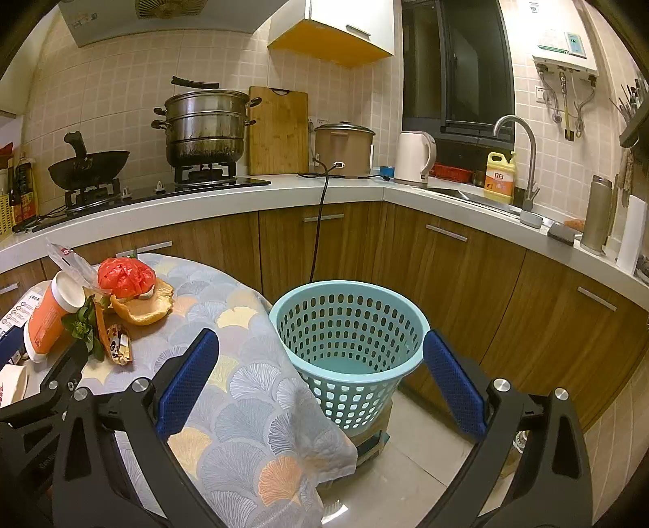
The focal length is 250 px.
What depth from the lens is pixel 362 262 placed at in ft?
2.974

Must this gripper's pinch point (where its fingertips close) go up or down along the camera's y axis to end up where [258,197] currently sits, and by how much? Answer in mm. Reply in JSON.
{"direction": "up", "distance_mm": 197}

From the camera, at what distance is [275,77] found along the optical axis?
0.958m

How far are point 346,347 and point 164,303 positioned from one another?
40.9 cm

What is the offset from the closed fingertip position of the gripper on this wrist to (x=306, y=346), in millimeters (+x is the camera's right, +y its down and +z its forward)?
(-38, 142, 393)

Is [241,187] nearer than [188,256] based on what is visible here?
No

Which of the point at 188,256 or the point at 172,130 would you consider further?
the point at 172,130

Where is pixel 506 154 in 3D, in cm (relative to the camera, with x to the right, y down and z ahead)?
(87.5, -52.4, 87.0)

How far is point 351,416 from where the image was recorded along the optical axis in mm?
357

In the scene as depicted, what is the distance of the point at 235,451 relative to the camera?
14.6cm

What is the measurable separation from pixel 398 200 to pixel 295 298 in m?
0.509

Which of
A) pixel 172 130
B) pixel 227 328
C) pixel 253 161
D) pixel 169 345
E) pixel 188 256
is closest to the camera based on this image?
pixel 169 345

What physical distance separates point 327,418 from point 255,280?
0.479 meters

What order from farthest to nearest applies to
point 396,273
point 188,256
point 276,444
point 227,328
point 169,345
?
1. point 396,273
2. point 188,256
3. point 227,328
4. point 169,345
5. point 276,444

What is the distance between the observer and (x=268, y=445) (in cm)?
15.8

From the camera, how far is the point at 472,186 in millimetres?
1025

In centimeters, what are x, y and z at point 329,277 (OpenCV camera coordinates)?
(1.8, 4.4, 83.8)

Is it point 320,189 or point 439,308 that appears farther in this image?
point 439,308

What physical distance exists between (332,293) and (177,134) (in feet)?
2.136

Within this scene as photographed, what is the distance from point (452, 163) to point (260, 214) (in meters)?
1.093

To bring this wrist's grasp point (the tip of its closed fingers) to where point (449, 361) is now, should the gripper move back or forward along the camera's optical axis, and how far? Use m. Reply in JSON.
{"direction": "back", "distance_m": 0.048}

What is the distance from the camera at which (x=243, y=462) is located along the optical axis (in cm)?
13.9

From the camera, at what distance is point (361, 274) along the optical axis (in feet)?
3.047

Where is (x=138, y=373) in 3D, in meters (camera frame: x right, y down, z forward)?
(-0.195, 0.115, 0.191)

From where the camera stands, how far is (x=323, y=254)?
78.6 centimetres

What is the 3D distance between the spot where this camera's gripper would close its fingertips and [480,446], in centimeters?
9.7

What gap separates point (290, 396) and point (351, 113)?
4.756 feet
